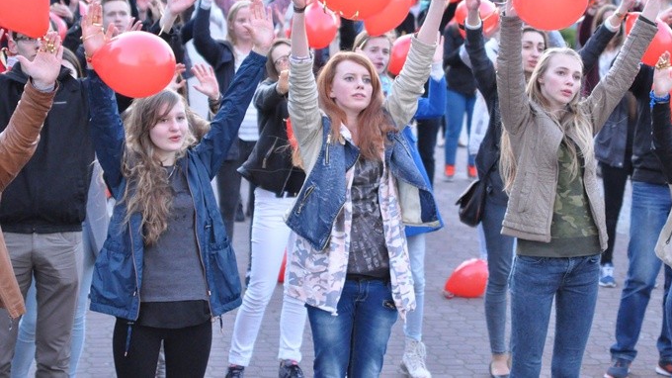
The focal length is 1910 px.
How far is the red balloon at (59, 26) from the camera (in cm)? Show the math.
Opposite edges: (49, 13), (66, 34)
Actual size ≈ 16.3 cm
Size in the image = sqrt((66 - 49)^2 + (34 - 13)^2) = 27 px
Distance = focal length * actual size / size in the image = 1910 * 16.3 / 27 = 1153.1 cm
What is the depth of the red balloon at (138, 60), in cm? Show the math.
Opposite edges: (90, 62), (176, 62)
Actual size ≈ 35.8 cm
Size in the image = 176 - 90 = 86 px
Distance = focal length * actual size / size in the image = 1910 * 35.8 / 86 = 795.1 cm
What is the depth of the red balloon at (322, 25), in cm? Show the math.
Opposite edges: (317, 0), (317, 49)
Actual size ≈ 30.0 cm
Size in the image = 49 - 0 = 49 px
Distance = focal length * actual size / size in the image = 1910 * 30.0 / 49 = 1169.4 cm
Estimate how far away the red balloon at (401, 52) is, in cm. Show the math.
Opposite edges: (405, 34), (393, 76)
Actual size ≈ 28.4 cm
Size in the image = sqrt((405 - 393)^2 + (76 - 34)^2) = 44 px
Distance = focal length * actual size / size in the image = 1910 * 28.4 / 44 = 1232.8 cm
